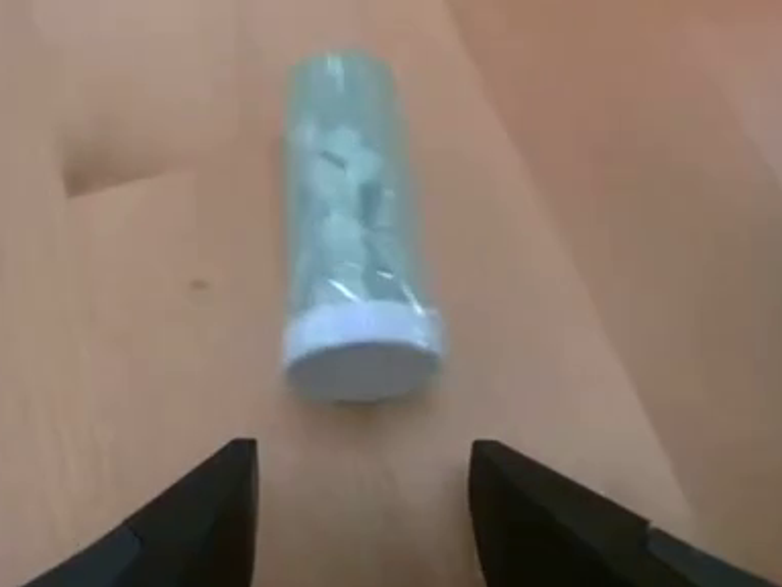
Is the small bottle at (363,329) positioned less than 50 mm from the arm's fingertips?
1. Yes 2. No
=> 1.
